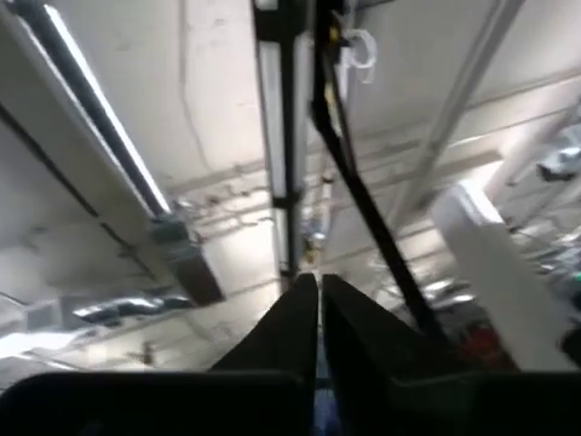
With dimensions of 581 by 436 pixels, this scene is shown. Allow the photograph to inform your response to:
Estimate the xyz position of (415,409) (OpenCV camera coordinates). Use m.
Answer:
(0.016, 0.024, 0.050)

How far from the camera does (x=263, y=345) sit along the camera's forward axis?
0.07 metres

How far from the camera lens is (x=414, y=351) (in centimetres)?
6.4

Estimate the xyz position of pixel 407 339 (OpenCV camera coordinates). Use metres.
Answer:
(0.020, 0.021, 0.068)

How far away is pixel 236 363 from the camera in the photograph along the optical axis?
0.06 meters

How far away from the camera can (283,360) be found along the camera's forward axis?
60mm

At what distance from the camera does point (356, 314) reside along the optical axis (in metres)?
0.08

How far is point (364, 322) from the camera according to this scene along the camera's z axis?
2.93 inches

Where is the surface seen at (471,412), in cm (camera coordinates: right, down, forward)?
(1.7, 1.9, 3.7)

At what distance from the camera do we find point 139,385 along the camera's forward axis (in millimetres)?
36

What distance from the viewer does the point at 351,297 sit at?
3.44 inches

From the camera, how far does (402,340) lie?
6.7 centimetres
